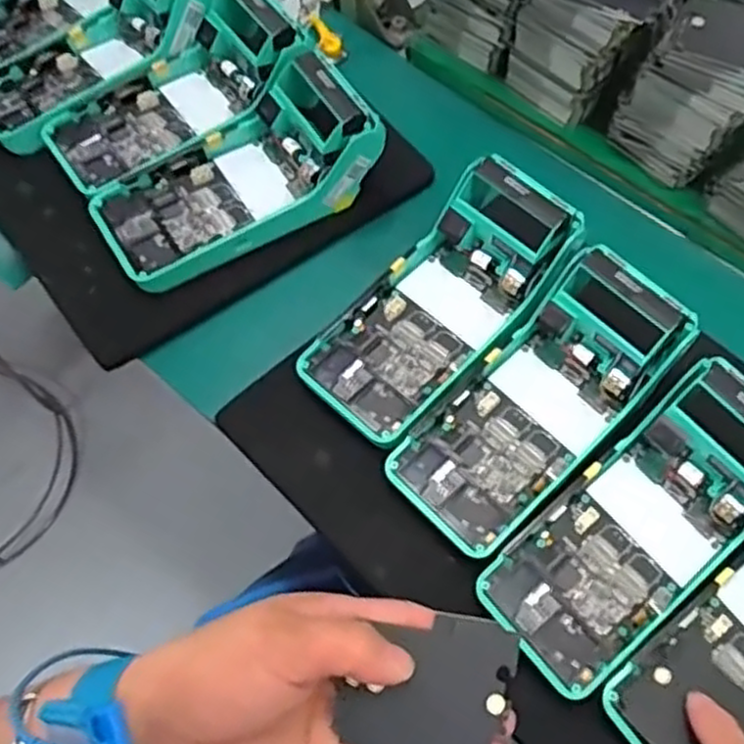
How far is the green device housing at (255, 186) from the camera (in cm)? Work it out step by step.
Endpoints: (127, 277), (363, 99)
Real size ≈ 18.2 cm
Size in pixels = √((363 - 127)² + (277 - 99)²) = 296 px
Focal length ≈ 750 px
Distance from the camera = focal length × real size / size in pixels = 750 × 18.2 / 296 = 46.1 cm
